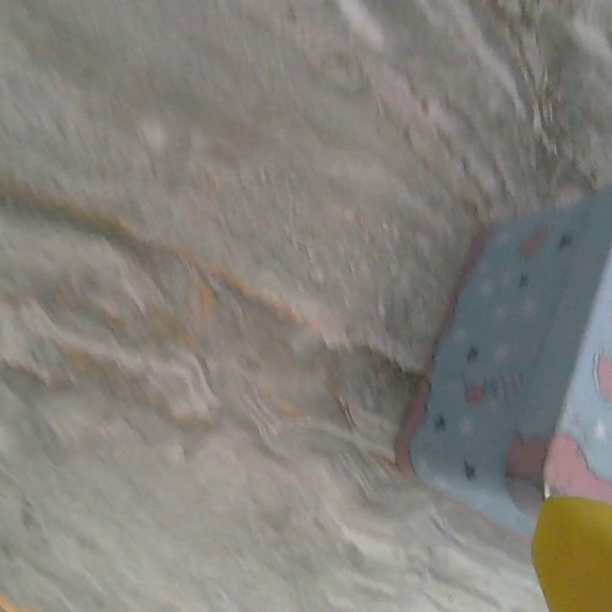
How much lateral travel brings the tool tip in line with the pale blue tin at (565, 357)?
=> I'd say 10 centimeters to the right.
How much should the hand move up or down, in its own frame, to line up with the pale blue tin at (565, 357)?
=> It's 2 centimeters down in the gripper's frame.
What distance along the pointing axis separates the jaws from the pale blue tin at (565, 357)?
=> 9 centimeters from the fingertips.
